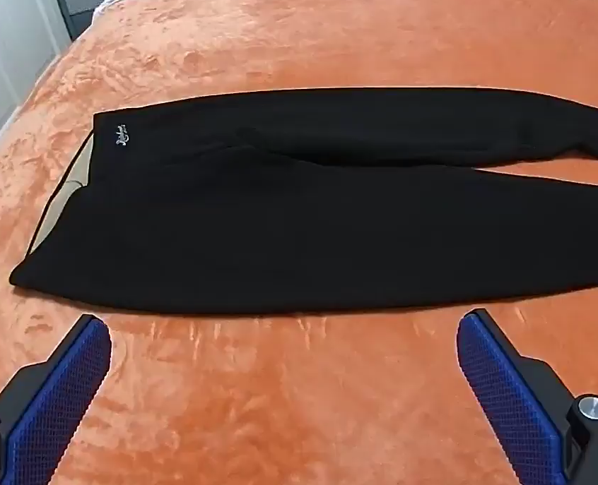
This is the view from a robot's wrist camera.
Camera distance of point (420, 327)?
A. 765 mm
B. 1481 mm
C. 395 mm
C
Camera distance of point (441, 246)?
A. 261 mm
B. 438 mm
B
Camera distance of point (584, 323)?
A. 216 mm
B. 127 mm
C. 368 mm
C
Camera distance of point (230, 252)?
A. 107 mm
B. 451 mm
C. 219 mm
B
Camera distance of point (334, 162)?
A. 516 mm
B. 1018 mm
A
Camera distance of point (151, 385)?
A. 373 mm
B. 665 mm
A
